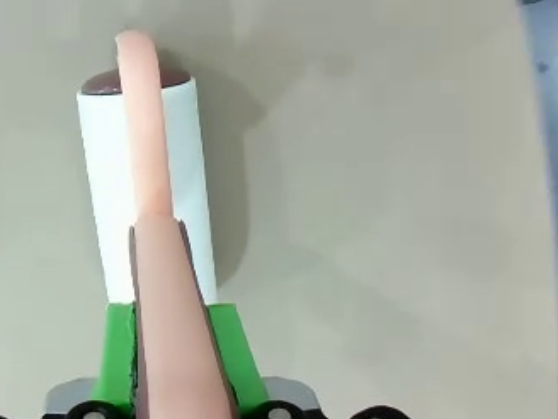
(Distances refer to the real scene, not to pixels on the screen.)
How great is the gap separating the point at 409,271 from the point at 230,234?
80 millimetres

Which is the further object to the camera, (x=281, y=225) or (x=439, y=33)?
(x=281, y=225)

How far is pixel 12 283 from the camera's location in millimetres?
302

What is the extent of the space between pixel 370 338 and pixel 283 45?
0.139 m

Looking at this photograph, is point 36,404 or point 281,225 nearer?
point 281,225

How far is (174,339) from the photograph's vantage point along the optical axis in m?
0.122

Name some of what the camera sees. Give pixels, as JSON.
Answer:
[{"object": "roller", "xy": [142, 186]}]

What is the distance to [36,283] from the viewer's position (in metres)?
0.299

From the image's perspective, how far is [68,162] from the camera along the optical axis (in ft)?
0.884

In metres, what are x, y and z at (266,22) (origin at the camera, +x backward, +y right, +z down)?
(-0.234, -0.004, -0.072)

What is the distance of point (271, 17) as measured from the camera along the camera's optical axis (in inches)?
9.18

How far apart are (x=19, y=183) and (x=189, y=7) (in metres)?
0.120

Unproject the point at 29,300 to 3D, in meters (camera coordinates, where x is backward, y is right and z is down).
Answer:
(-0.305, -0.129, 0.049)

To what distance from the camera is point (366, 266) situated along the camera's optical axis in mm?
270

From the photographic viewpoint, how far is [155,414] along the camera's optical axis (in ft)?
0.353

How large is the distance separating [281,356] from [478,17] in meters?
0.177

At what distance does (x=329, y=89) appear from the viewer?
24.2cm
